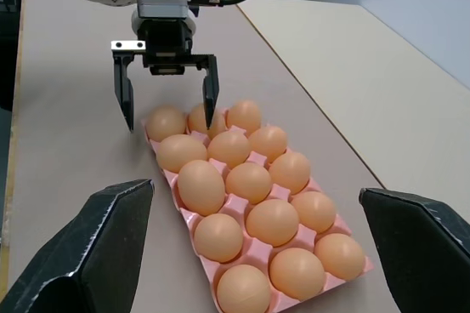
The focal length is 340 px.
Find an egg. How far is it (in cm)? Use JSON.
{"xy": [242, 293], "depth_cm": 22.8}
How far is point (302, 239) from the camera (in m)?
0.280
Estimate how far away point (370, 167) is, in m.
0.409
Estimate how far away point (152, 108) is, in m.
0.414
